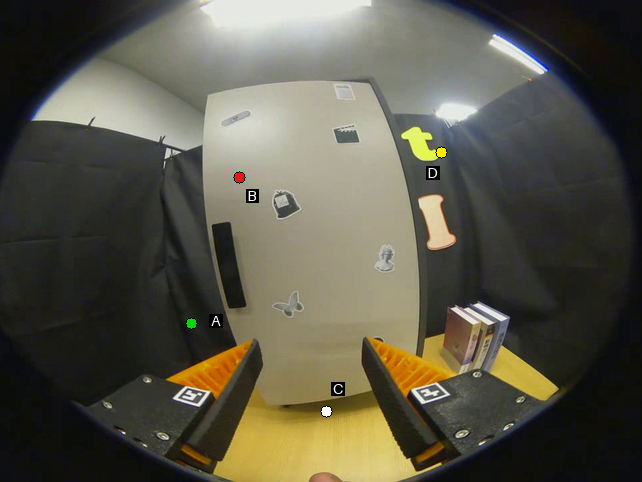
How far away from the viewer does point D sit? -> ~97.1 centimeters.
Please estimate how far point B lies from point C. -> ~67.2 centimeters.
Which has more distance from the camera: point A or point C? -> Point A.
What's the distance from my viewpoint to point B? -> ~30.0 centimeters.
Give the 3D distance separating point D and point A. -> ~161.7 centimeters.
